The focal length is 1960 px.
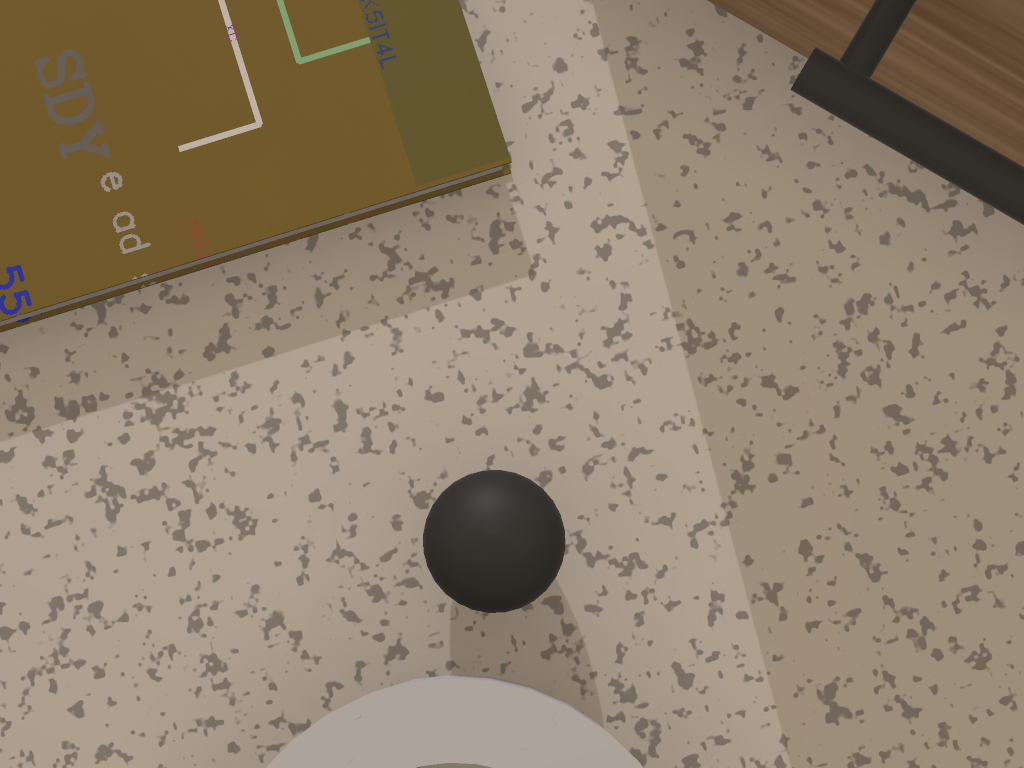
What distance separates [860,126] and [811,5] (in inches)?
2.47

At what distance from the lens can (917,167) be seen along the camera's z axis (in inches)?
20.58

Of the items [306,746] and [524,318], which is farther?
[524,318]

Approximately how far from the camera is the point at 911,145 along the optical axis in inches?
16.93

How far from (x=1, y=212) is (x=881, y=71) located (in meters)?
0.229

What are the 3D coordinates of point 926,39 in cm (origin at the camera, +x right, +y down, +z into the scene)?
(9.8, -8.2, 46.4)

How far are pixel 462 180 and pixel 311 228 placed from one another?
0.138ft

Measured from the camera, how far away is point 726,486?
1.678 ft

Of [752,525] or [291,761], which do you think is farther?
[752,525]

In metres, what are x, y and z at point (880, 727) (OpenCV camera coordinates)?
(0.095, 0.088, 0.504)

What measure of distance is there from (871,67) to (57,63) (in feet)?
0.702

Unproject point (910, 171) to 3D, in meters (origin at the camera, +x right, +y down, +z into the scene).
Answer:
(0.106, -0.057, 0.523)

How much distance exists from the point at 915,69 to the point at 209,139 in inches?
7.12

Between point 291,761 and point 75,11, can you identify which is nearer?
point 291,761

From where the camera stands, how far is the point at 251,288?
51.8 centimetres

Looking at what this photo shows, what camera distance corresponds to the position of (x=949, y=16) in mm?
445

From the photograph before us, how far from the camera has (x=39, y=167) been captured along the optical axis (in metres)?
0.509

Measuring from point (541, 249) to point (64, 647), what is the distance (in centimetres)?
16.2

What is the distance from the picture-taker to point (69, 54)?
51.2 centimetres

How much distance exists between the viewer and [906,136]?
0.429m

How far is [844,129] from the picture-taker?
1.719 ft
